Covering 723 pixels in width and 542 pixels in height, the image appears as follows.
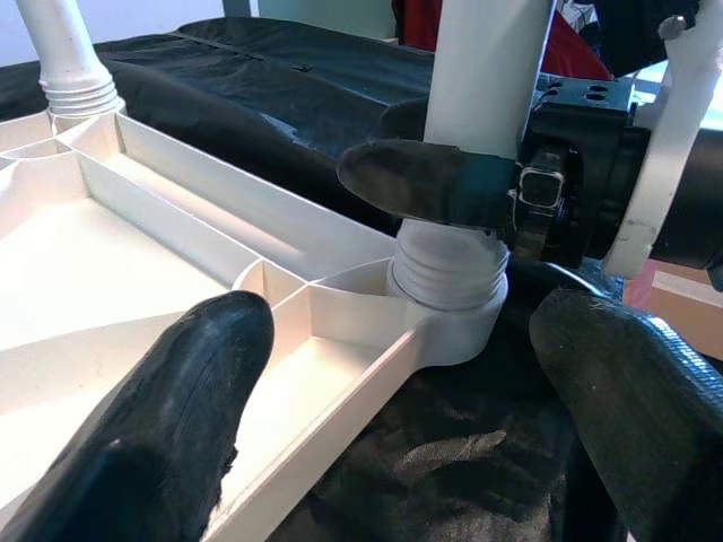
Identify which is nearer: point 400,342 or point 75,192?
point 400,342

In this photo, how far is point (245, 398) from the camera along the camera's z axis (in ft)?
0.274

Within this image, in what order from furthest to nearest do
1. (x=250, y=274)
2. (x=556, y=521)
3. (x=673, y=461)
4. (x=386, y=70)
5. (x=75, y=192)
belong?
1. (x=386, y=70)
2. (x=75, y=192)
3. (x=250, y=274)
4. (x=556, y=521)
5. (x=673, y=461)

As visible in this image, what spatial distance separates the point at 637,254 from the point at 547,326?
61 millimetres

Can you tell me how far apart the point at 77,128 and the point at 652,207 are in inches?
14.19

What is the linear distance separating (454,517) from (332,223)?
14.8 centimetres

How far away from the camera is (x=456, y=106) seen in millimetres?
152

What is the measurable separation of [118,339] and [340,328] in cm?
10.0

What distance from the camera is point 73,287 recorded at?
244mm

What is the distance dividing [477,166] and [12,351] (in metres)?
0.194

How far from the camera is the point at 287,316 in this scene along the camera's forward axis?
0.199 meters

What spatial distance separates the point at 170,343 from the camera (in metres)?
0.071

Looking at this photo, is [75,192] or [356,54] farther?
[356,54]

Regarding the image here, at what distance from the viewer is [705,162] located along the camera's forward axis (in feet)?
0.408

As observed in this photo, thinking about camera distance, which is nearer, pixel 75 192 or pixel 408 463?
pixel 408 463

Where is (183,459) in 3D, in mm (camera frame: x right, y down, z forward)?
(-25, 25, 61)

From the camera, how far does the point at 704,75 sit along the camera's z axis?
0.364 feet

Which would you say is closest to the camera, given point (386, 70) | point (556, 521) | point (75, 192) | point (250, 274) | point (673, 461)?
point (673, 461)

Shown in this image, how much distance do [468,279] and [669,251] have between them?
0.226ft

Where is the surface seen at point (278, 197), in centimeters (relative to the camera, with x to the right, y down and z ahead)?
(-5.1, -4.3, 26.7)

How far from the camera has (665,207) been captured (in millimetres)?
124

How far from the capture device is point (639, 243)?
13.2 centimetres

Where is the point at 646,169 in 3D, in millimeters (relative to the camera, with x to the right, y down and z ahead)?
(76, -28, 124)
